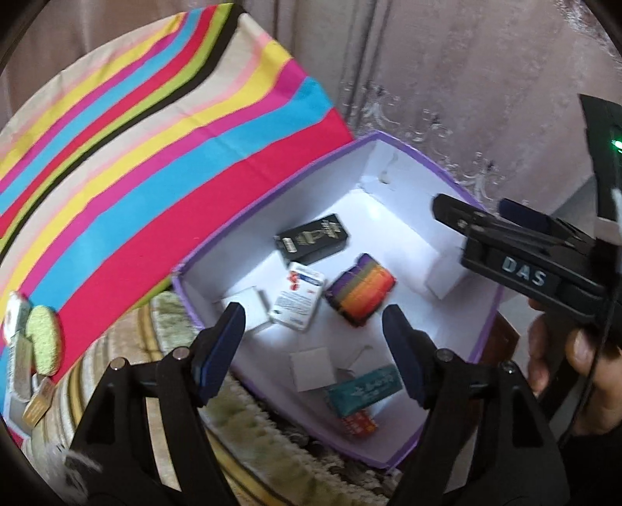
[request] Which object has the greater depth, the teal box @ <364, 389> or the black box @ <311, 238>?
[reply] The black box.
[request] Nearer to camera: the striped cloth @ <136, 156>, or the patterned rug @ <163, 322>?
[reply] The patterned rug.
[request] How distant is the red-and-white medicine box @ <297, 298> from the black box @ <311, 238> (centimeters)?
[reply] Around 7.5 cm.
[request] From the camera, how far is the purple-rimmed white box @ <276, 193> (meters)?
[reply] Around 0.225 m.
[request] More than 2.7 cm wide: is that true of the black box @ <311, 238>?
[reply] Yes.
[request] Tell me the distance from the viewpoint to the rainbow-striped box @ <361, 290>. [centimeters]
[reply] Around 26.8 cm.
